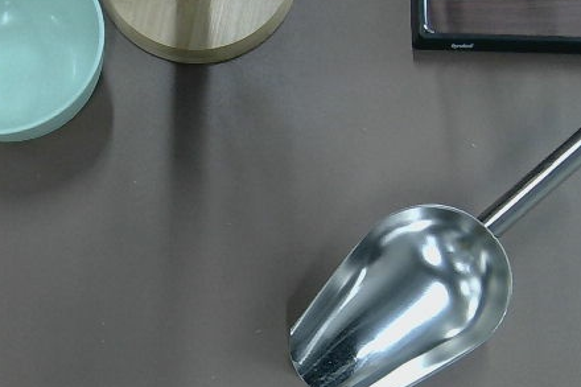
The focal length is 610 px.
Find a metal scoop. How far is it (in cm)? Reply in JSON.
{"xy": [419, 295], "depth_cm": 39.5}
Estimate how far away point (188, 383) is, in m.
0.410
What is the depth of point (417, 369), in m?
0.385
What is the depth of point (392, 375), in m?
0.387
